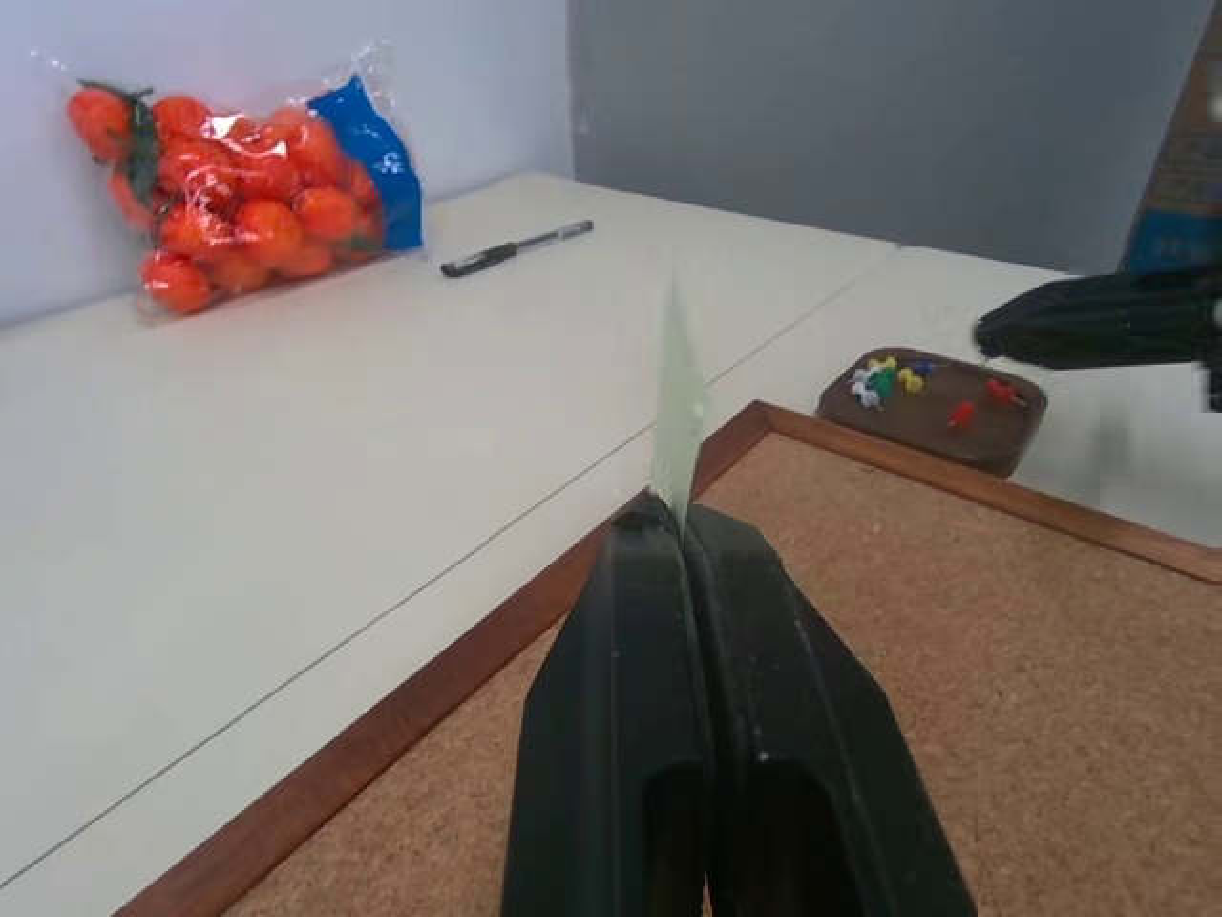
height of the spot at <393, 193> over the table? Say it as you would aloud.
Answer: Four centimetres
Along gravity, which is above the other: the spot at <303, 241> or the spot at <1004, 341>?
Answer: The spot at <1004, 341>
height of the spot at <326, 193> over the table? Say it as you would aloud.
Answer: Six centimetres
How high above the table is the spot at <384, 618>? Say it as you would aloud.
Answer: Zero centimetres
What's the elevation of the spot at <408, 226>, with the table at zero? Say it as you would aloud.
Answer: Two centimetres
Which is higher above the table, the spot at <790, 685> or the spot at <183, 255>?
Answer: The spot at <790, 685>
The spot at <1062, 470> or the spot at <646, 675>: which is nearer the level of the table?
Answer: The spot at <1062, 470>
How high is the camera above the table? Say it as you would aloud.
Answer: Eighteen centimetres
